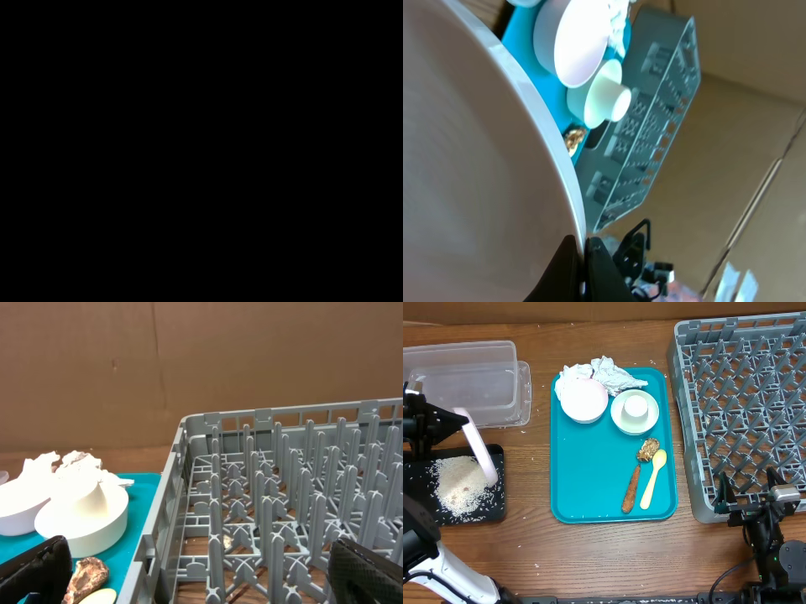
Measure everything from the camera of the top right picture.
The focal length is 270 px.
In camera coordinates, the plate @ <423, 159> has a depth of 11.9 cm.
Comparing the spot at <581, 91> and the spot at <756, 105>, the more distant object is the spot at <756, 105>.
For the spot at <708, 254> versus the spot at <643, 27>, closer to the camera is the spot at <643, 27>.
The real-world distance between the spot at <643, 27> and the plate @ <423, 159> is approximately 52.9 cm.
